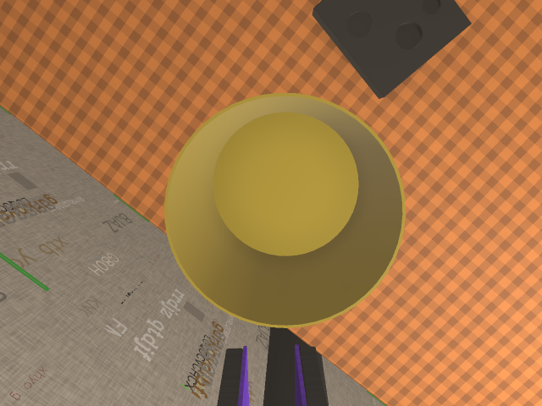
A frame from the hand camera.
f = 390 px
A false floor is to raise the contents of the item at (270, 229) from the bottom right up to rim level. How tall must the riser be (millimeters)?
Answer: About 138 mm.
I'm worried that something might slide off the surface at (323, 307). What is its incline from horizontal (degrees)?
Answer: About 89°.
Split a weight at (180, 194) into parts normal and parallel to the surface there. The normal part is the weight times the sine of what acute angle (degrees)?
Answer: About 1°.
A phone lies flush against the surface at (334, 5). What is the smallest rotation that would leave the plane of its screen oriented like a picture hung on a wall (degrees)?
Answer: About 90°.
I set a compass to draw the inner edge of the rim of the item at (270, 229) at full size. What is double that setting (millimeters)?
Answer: About 158 mm.
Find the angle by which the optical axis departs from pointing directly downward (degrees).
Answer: About 11°.
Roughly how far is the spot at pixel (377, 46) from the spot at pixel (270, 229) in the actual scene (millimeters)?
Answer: About 203 mm.
